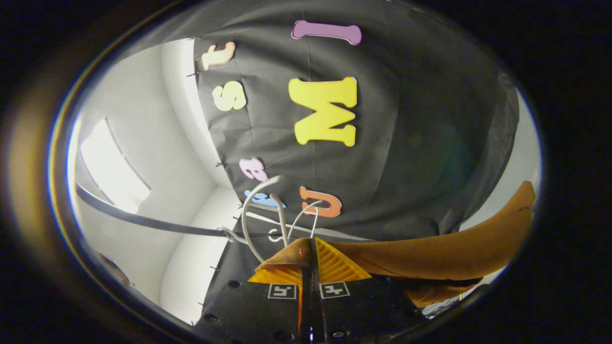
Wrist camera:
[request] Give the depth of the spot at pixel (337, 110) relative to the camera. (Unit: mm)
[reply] 604
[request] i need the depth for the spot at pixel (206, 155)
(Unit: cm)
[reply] 167.5
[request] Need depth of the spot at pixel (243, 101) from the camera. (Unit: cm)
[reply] 70.4
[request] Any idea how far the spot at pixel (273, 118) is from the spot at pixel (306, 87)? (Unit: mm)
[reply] 240
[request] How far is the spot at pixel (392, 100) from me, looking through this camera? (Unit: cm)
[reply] 50.6
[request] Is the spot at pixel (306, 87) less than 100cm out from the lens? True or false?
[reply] true
